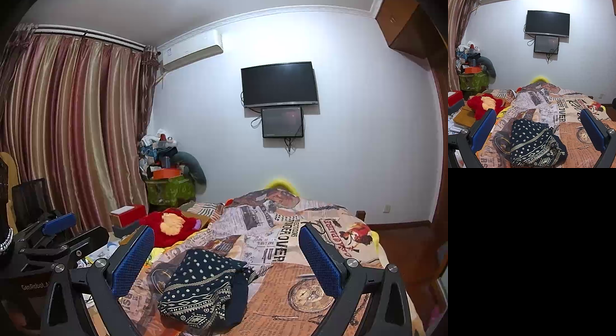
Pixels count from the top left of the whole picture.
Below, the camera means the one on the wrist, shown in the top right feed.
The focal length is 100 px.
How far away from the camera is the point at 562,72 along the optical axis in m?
1.74

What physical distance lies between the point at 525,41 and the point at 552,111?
138.7cm

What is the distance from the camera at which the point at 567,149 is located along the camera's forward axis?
35.5 cm

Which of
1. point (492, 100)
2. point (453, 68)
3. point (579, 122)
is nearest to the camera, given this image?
point (579, 122)

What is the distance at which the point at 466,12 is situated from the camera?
1388 millimetres

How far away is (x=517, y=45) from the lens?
1698 millimetres

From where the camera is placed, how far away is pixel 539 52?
1.62 m

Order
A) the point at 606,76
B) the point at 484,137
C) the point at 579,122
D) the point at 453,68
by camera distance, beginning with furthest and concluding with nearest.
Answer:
the point at 606,76, the point at 453,68, the point at 579,122, the point at 484,137

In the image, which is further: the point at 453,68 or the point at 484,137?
the point at 453,68

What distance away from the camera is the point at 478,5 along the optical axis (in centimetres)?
152.5

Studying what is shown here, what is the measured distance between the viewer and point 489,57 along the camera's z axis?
5.914ft

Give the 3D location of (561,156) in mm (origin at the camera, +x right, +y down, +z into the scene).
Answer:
(94, 246, 271)

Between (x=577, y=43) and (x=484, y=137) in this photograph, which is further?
(x=577, y=43)

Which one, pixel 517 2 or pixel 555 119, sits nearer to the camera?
pixel 555 119

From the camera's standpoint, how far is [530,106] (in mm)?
808

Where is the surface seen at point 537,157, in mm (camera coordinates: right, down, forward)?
(13, 263, 295)

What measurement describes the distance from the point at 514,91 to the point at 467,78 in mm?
921

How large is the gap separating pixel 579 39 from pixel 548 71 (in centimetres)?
81.1

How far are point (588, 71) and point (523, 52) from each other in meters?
1.25

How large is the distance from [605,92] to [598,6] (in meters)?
1.83

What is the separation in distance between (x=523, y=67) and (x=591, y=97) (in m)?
1.22

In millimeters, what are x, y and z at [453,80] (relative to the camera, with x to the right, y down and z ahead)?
(-1368, -54, 1383)

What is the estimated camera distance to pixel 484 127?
3.45 inches
